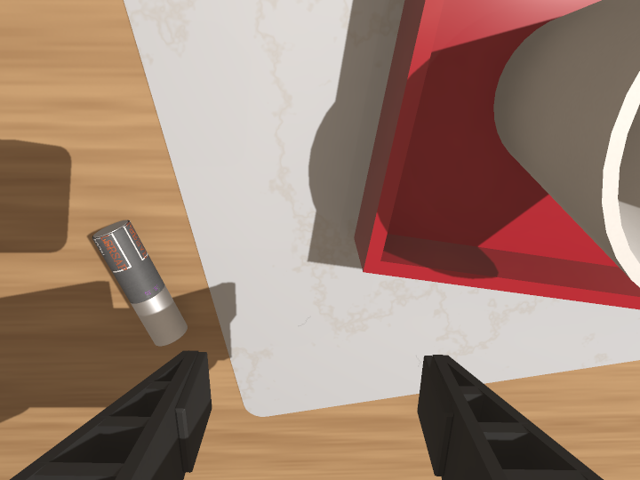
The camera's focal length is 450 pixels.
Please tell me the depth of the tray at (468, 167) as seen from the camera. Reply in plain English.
The range from the camera to the tray at (468, 167) is 6.6 inches.
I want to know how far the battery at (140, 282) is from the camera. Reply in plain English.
In camera coordinates, the battery at (140, 282) has a depth of 6.7 inches.
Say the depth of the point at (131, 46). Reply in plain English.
The range from the camera to the point at (131, 46) is 5.9 inches.
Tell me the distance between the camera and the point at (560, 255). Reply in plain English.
Along the camera's viewing axis, the point at (560, 255) is 7.2 inches out.
